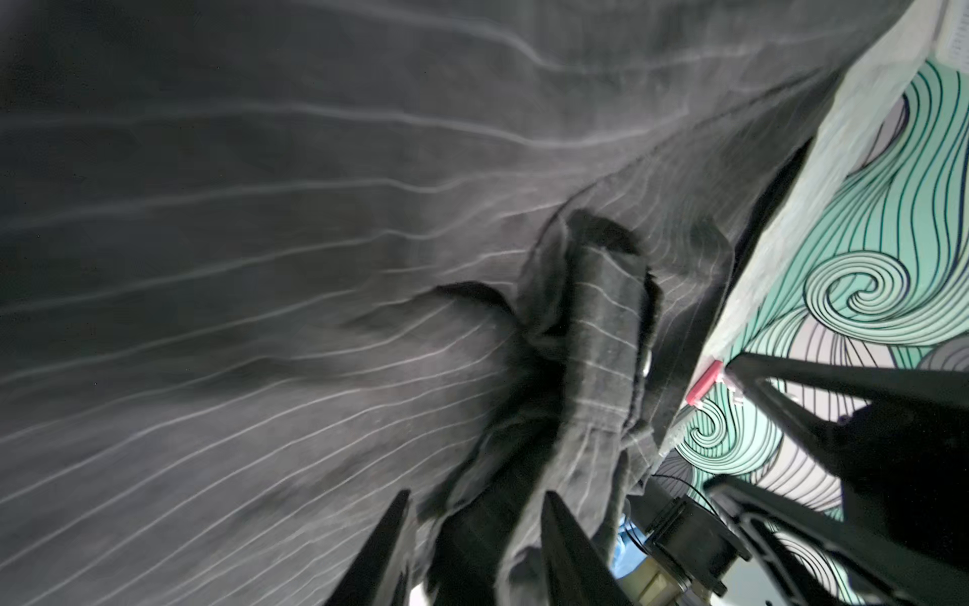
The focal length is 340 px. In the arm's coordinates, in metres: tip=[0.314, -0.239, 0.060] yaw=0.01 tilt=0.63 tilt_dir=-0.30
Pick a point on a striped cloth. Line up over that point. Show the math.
Striped cloth: at (267, 165)
Going straight down, the gripper lands at: (410, 401)
Offset right in the image ≈ -0.021 m
Offset up in the image ≈ 0.082 m
Image right, in the arm's axes = (cos(yaw), sin(yaw)) = (cos(0.01), sin(0.01)) = (1.000, 0.010)
Image up, in the arm's axes = (-sin(yaw), cos(yaw)) = (-0.010, 1.000)
Move = offset right · image right + offset up · image up = -0.021 · (1.000, 0.010) + 0.082 · (-0.010, 1.000) = (-0.022, 0.082) m
Target = tip + move = (0.314, -0.239) + (-0.022, 0.082) = (0.292, -0.157) m
Distance to move = √((-0.022)² + 0.082²) = 0.085 m
Lined up before moving (within 0.02 m)? 0.085 ≥ 0.02, so no
